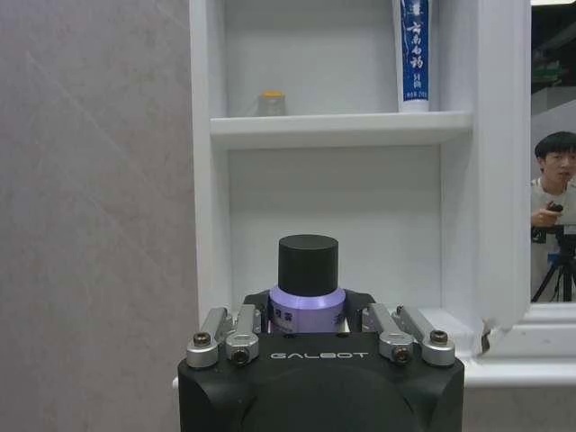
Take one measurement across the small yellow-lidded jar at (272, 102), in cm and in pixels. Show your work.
Actual size ≈ 3.1 cm
Edges: (258, 104), (285, 102)
Apparent size = √((285 - 258)² + (104 - 102)²) = 27 px
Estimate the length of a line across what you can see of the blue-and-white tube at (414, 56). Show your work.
Actual size ≈ 3.6 cm
Edges: (396, 56), (429, 56)
Apparent size = 429 - 396 = 33 px
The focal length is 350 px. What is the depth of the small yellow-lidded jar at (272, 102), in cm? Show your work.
Depth = focal length · actual size / apparent size = 350 · 3.1 / 27 = 40.2 cm
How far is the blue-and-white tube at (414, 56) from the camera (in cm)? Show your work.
Depth = focal length · actual size / apparent size = 350 · 3.6 / 33 = 38.2 cm
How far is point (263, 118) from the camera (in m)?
0.351
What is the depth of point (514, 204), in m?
0.329
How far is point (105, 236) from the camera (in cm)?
46.6
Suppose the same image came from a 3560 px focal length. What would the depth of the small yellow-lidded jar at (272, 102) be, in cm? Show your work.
Depth = focal length · actual size / apparent size = 3560 · 3.1 / 27 = 408.7 cm
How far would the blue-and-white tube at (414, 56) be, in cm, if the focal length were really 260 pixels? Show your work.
Depth = focal length · actual size / apparent size = 260 · 3.6 / 33 = 28.4 cm
